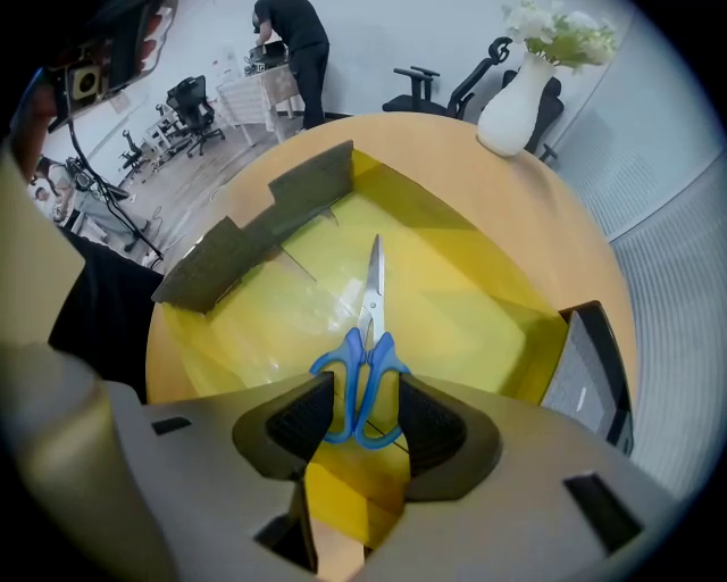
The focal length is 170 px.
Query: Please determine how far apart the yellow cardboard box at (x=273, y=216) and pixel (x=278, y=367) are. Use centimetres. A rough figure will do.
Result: 12 cm
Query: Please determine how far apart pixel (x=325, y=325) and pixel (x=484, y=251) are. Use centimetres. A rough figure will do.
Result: 13 cm
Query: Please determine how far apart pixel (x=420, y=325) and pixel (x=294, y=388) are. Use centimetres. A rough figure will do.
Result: 9 cm
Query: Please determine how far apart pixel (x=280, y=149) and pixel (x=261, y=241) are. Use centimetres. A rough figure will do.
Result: 19 cm
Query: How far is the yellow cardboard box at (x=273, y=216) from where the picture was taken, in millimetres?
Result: 121 mm
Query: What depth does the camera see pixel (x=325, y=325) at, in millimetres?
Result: 124 mm
